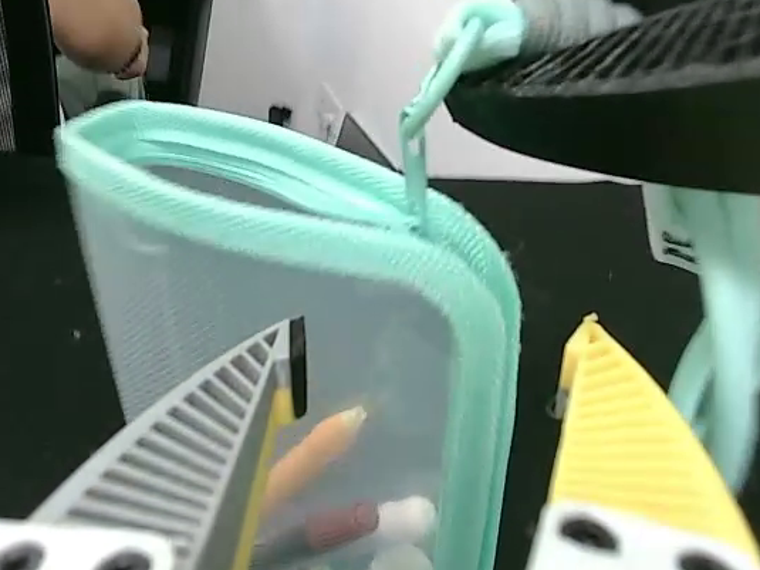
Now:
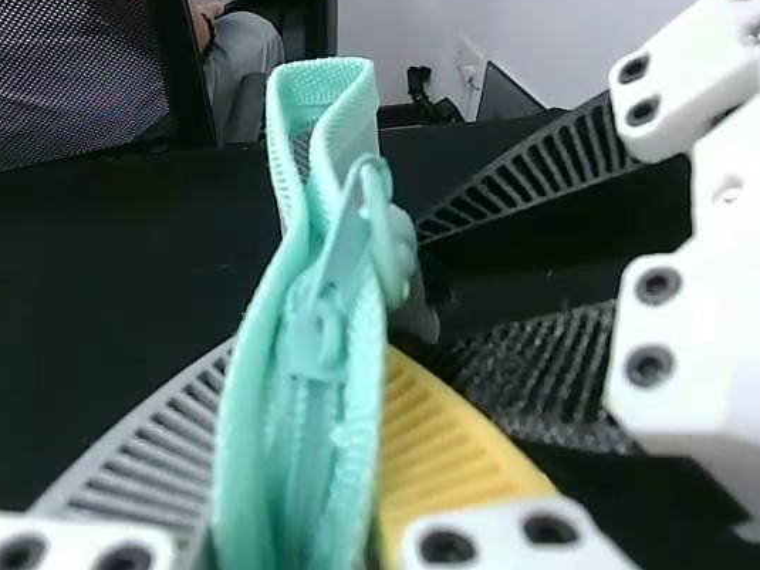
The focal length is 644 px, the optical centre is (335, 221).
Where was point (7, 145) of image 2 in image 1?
out of view
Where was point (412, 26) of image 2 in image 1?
[280, 66]
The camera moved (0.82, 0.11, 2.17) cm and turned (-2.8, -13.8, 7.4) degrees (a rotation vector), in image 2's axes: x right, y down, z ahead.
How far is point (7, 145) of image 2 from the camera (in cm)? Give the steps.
In image 1: out of view, so can't triangulate
Depth by eye ≈ 61.8 cm
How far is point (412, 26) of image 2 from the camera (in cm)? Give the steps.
In image 1: (280, 66)
Lens distortion: small
Without the rotation = (280, 66) rotated by (2.8, 13.8, -7.4) degrees = (414, 30)
Shift in y = 30 - 26 = 4 px, too small to triangulate
Depth by eye ≈ 162.1 cm
